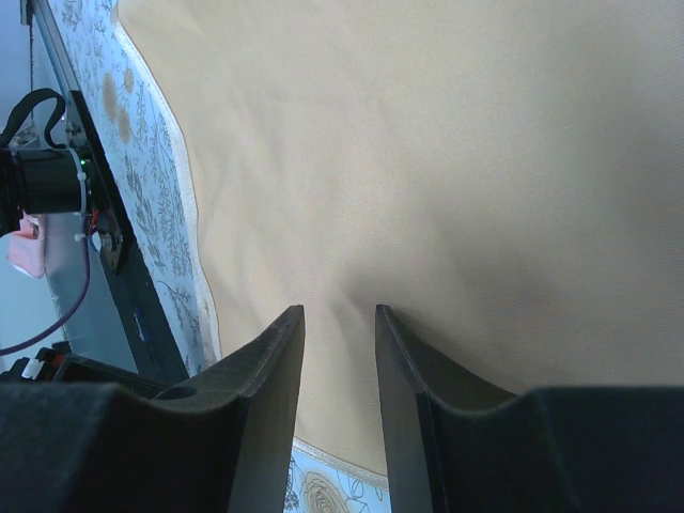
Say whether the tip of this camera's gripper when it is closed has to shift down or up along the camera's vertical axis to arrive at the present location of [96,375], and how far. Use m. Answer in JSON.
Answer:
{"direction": "down", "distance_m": 0.038}

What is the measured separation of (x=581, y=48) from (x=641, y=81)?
15 millimetres

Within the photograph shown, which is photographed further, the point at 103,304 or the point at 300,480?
the point at 103,304

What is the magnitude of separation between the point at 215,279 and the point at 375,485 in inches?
5.67

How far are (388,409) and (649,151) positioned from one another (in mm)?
84

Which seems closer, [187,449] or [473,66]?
[187,449]

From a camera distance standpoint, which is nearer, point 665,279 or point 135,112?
point 665,279

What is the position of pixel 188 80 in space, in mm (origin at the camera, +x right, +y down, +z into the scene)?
(-89, -104, 240)

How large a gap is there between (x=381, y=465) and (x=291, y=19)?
18.1 cm

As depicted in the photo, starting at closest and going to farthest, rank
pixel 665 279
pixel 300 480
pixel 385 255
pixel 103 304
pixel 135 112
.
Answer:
pixel 665 279 → pixel 385 255 → pixel 300 480 → pixel 135 112 → pixel 103 304

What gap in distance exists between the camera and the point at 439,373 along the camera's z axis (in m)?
0.09

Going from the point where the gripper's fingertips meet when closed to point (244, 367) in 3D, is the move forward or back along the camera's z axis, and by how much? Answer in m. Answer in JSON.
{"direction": "back", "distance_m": 0.060}

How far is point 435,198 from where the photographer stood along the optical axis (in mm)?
128

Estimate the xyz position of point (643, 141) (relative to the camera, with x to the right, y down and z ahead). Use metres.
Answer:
(0.065, -0.026, 0.090)

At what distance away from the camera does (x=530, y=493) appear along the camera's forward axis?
3.5 cm

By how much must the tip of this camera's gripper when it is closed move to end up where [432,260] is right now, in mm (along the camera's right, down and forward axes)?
(30, -19, -17)

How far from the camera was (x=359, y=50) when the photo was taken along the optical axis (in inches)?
5.61

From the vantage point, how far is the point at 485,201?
0.12m

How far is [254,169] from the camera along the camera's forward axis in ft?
0.65

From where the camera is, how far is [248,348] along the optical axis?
3.95 inches

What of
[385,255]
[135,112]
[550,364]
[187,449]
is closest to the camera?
[187,449]

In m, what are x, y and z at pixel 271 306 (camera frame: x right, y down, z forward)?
(-0.035, 0.022, 0.207)

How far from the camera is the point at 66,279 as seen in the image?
66.3 cm

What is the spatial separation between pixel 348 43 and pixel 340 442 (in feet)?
0.53

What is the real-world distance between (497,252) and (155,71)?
0.26m

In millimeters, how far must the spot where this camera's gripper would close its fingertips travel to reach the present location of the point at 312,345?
45

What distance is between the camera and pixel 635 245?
0.09 m
